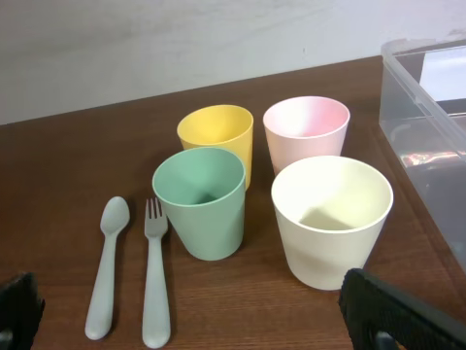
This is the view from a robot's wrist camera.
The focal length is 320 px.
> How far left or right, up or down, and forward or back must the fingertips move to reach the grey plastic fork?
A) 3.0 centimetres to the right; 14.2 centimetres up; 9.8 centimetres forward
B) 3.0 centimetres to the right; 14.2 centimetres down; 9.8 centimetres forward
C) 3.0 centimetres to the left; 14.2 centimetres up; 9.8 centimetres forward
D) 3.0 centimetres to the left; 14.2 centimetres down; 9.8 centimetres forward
D
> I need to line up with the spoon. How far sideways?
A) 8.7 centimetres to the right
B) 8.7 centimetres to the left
B
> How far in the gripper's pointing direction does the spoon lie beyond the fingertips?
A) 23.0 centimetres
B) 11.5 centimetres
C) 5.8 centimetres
A
